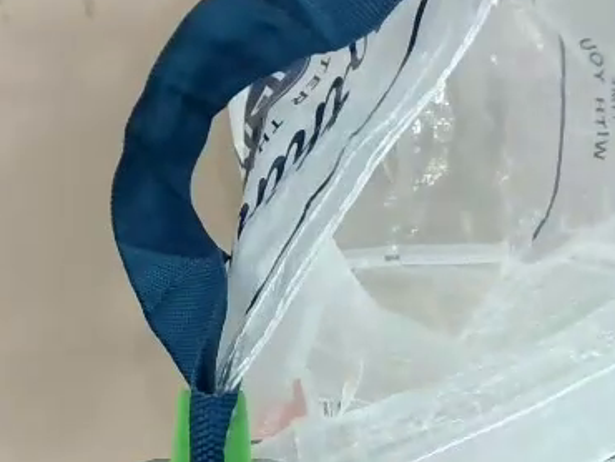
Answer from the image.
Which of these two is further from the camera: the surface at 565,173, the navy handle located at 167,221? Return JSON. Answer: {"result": "surface at 565,173"}
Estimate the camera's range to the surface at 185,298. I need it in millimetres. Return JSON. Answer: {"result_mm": 130}
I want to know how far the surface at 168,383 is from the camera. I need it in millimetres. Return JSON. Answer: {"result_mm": 402}
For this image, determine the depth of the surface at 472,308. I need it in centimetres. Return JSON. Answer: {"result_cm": 40.9}
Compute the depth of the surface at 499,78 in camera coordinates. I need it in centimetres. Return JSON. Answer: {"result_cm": 38.9}
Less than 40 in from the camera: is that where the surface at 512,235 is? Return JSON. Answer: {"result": true}
